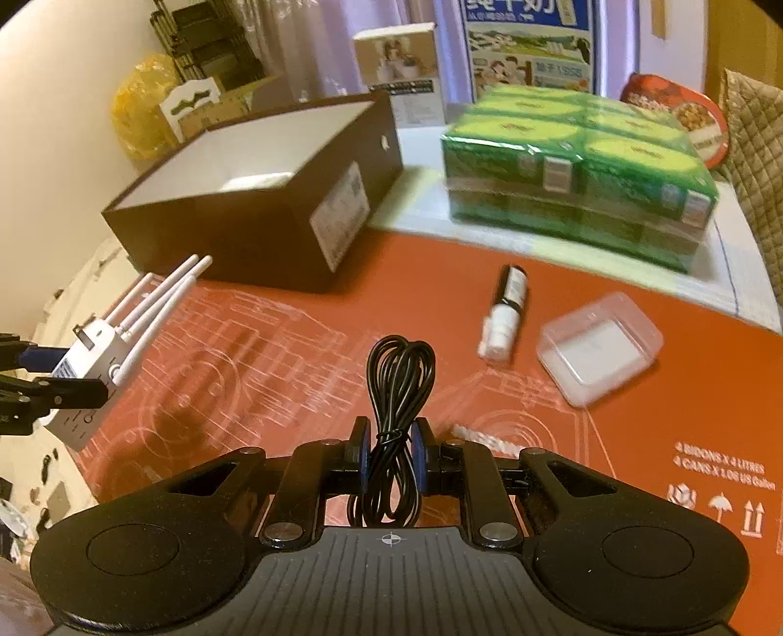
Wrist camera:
check: width of the small spray bottle located at (x=501, y=325) < 40 millimetres? (yes/no)
yes
Measure how far the small spray bottle located at (x=501, y=325) and the brown box located at (x=273, y=193) are from each other. I need it in mm. Just the number.
198
